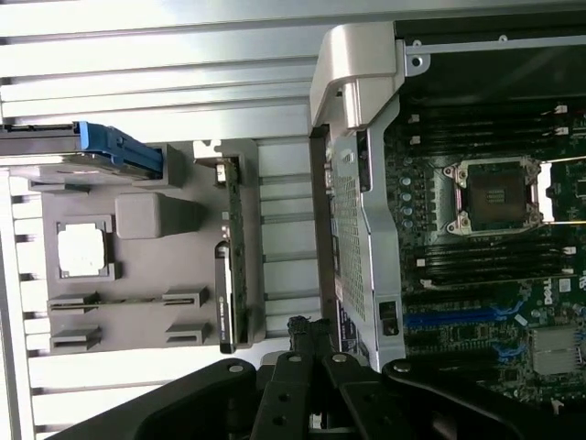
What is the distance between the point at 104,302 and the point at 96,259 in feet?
0.139

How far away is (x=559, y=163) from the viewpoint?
357 mm

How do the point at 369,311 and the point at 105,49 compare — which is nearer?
the point at 369,311

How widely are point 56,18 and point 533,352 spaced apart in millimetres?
588

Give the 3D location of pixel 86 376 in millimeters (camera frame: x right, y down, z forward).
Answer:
(-215, 159, 373)

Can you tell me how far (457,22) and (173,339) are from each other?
0.340 m

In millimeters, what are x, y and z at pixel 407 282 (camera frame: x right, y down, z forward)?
(114, 57, 356)

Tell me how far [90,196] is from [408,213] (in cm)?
31.7

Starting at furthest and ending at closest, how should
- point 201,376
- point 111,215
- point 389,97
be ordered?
point 111,215 → point 389,97 → point 201,376

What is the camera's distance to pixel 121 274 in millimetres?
363

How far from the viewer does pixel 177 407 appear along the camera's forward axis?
0.084m

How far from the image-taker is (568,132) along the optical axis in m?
0.354

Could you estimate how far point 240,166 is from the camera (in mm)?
326

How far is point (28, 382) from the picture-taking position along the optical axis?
373 mm

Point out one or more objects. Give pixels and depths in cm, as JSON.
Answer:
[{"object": "gpu", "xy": [229, 266], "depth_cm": 29.0}]

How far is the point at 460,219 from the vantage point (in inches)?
13.87

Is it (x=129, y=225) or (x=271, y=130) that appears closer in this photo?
(x=129, y=225)

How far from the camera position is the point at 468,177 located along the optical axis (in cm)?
35.3
